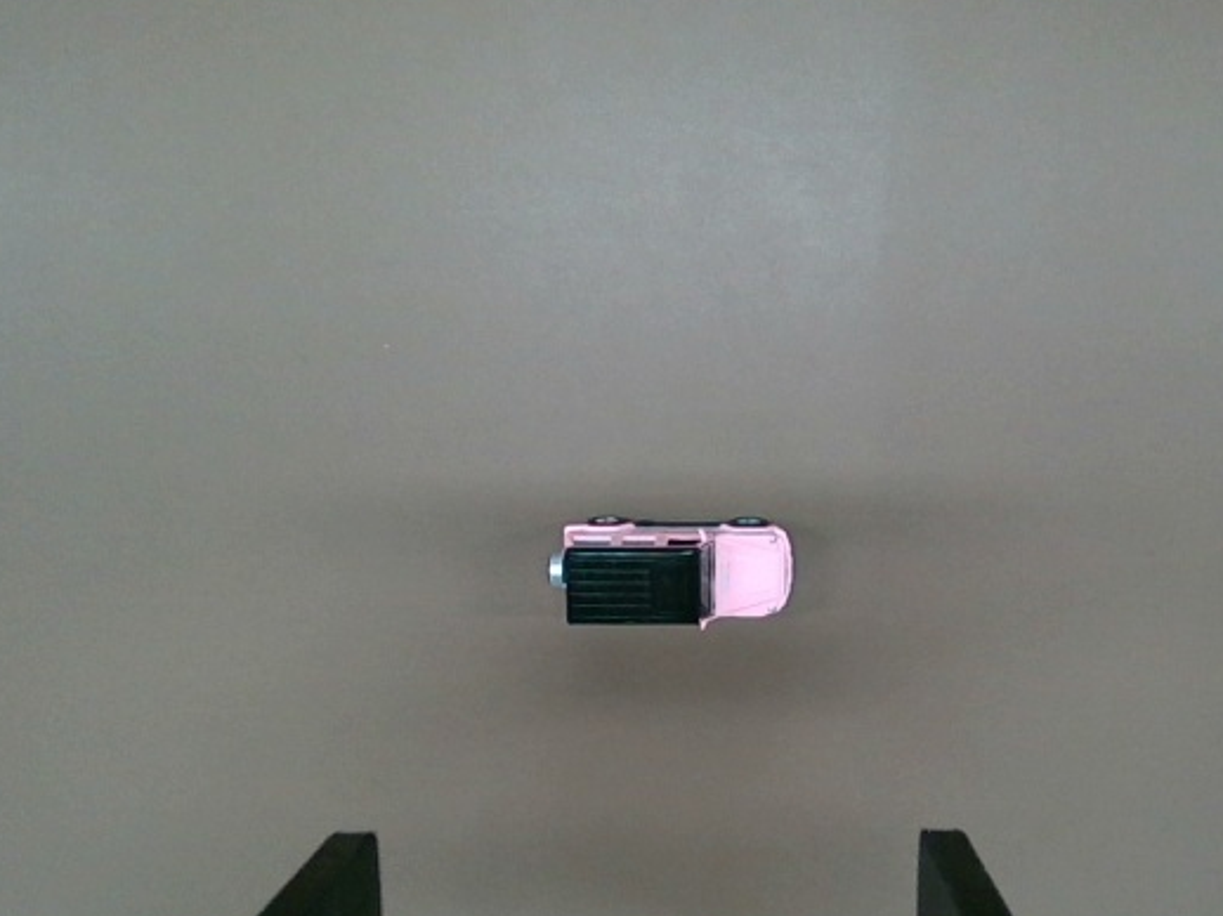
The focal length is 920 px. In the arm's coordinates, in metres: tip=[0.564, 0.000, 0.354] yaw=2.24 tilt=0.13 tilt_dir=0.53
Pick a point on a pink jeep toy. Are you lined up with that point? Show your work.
Pink jeep toy: pixel (624, 570)
Spot straight below the gripper: (701, 473)
Gap right in the image ~ -0.040 m
Gap up in the image ~ -0.039 m
Image right, in the arm's axes = (cos(yaw), sin(yaw)) = (cos(2.24), sin(2.24)) = (-0.620, 0.784)
Image up, in the arm's axes = (-sin(yaw), cos(yaw)) = (-0.784, -0.620)
Move = gap right * image right + gap up * image up = -0.040 * (-0.620, 0.784) + (-0.039) * (-0.784, -0.620) = (0.055, -0.007) m
Target = tip + move = (0.564, 0.000) + (0.055, -0.007) = (0.619, -0.007) m
Distance to move = sqrt(0.055**2 + (-0.007)**2) = 0.055 m
Lined up (within 0.02 m)? 0.055 >= 0.02, so no
